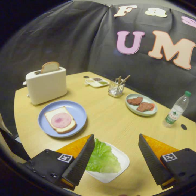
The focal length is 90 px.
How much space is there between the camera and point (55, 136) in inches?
10.06

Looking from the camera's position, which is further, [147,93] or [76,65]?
[76,65]

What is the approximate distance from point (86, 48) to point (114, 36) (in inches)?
14.25

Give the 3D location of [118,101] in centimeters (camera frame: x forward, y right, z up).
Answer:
(52.2, 12.2, -2.1)

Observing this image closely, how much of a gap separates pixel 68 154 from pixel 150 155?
0.09 metres

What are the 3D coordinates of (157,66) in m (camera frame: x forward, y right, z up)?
(0.540, 0.441, 0.288)

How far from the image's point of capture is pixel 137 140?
284mm

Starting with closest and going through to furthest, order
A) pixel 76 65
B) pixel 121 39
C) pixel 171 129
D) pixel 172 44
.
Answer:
pixel 171 129, pixel 172 44, pixel 121 39, pixel 76 65

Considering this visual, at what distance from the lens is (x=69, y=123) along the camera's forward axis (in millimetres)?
316

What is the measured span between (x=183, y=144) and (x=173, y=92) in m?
0.47

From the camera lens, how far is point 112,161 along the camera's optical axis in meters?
0.20

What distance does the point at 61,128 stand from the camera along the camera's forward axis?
293mm

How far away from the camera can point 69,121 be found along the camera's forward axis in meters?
0.32

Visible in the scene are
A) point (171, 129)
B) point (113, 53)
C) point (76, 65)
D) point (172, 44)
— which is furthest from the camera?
point (76, 65)

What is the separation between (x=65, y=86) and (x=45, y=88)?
132 mm

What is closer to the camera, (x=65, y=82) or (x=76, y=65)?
(x=65, y=82)

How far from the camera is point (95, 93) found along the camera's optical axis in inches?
22.92

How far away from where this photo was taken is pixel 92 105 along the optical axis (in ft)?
1.55

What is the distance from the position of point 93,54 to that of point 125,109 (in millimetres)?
849

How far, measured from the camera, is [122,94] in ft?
1.94

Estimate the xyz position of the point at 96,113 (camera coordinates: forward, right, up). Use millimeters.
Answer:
(423, -8, -84)

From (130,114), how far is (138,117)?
0.147ft

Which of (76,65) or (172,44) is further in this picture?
(76,65)
